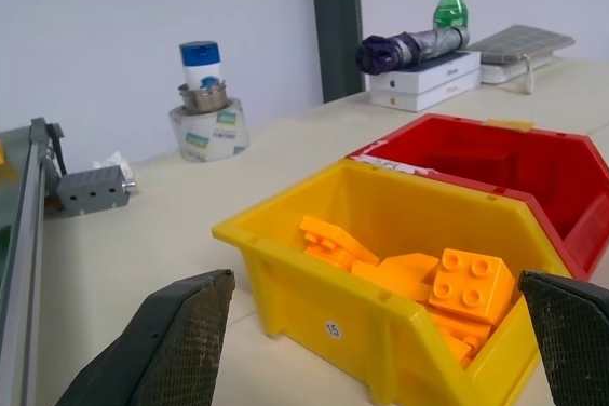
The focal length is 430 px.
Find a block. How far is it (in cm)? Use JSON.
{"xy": [473, 287], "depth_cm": 21.1}
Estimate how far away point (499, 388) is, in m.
0.19
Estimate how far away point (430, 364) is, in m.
0.17
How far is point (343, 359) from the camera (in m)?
0.23
